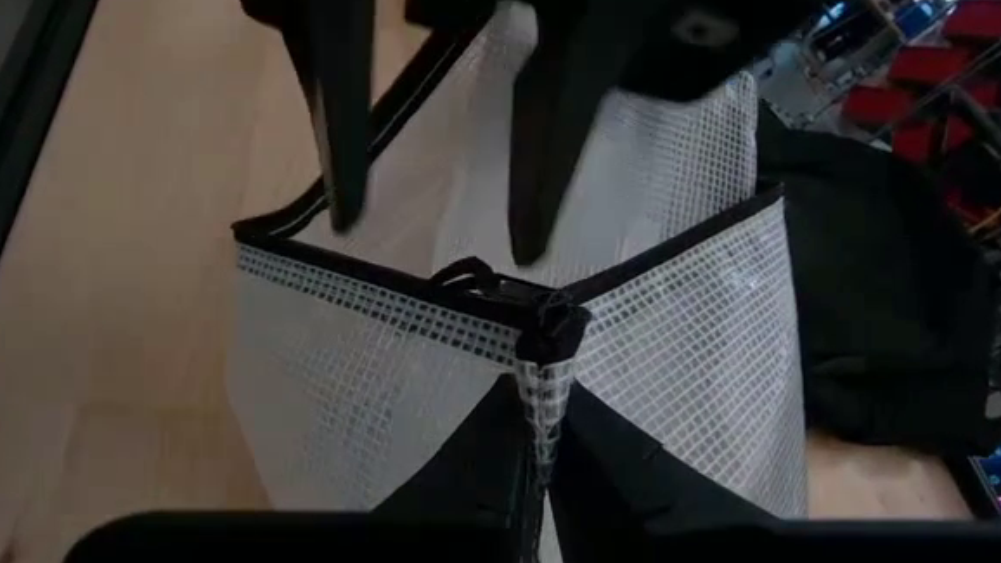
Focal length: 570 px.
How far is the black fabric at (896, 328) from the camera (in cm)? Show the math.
Actual size: about 29.1 cm
Opposite edges: (861, 144), (920, 447)
Size in the image = sqrt((920 - 861)^2 + (447 - 144)^2) = 309 px
Depth = focal length * actual size / size in the image = 570 * 29.1 / 309 = 53.7 cm
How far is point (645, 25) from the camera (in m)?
0.139
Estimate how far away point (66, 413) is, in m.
0.182
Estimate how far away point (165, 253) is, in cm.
22.6
